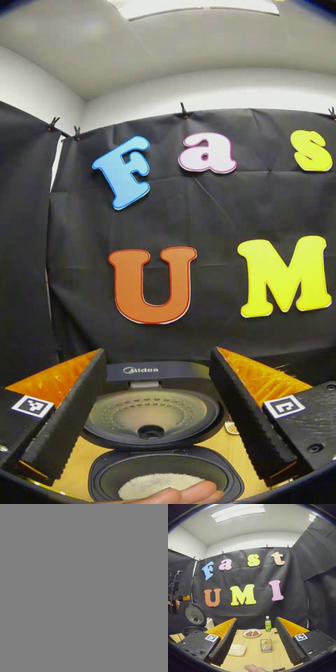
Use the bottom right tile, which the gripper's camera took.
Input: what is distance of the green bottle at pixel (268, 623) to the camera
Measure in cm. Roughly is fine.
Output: 63
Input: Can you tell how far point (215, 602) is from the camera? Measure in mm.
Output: 963
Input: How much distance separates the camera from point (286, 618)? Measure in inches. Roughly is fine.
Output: 33
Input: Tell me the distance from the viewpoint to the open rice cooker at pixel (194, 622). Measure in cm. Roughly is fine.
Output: 43
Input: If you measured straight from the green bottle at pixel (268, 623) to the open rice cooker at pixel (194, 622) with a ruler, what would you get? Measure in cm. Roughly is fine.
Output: 69
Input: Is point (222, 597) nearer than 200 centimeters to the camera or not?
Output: yes
